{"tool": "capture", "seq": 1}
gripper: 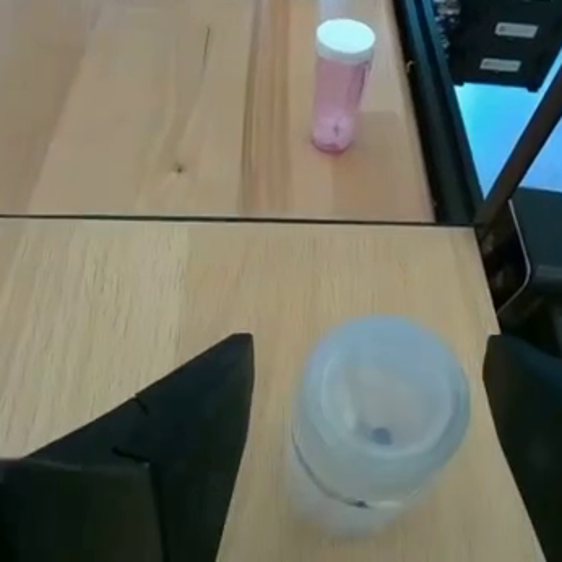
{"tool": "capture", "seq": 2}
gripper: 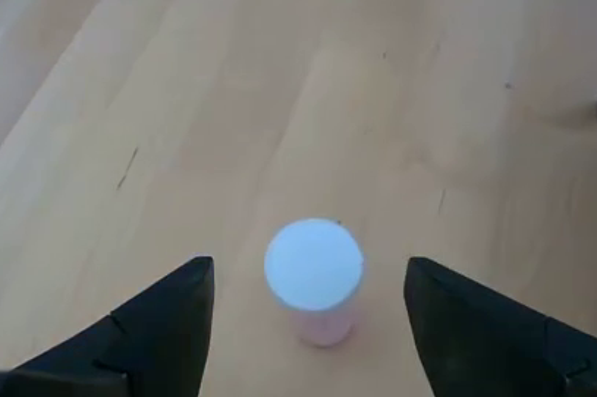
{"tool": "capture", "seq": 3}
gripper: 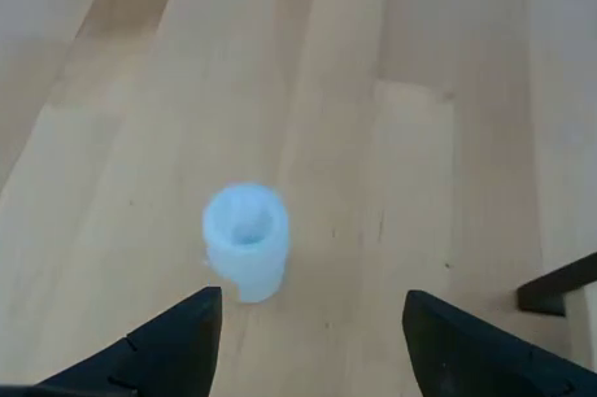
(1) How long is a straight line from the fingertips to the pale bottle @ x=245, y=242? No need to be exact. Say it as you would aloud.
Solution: fifty-seven millimetres
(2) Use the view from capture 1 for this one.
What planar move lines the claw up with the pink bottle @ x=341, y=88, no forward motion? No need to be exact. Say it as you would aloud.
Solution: left one millimetre and up fifty-four millimetres
